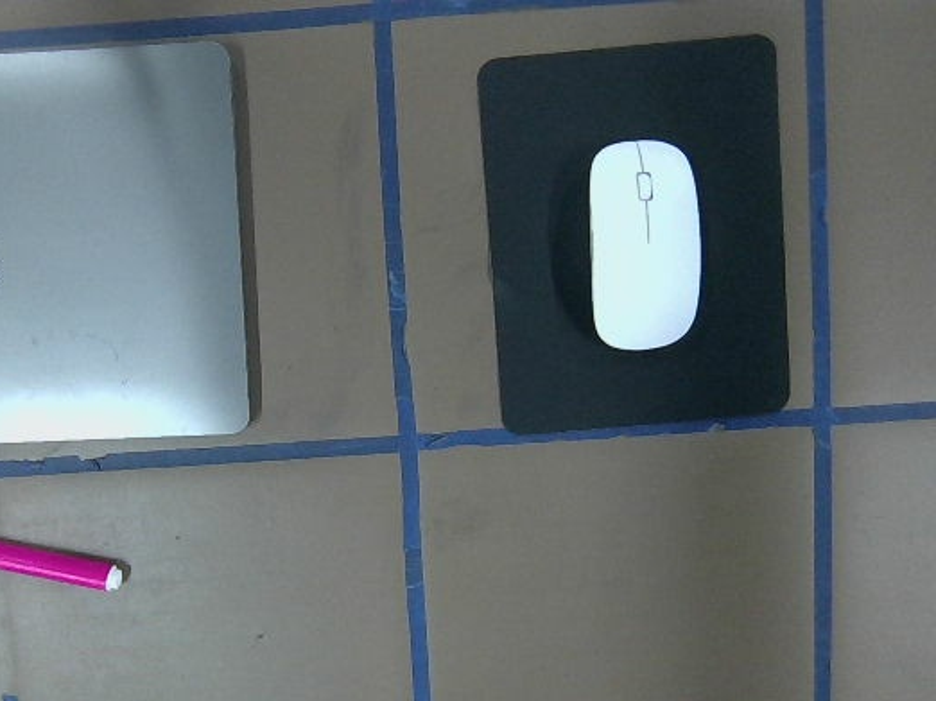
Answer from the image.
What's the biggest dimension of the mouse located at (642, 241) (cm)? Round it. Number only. 11
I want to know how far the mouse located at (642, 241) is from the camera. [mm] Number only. 446
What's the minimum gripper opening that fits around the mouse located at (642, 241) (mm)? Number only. 59
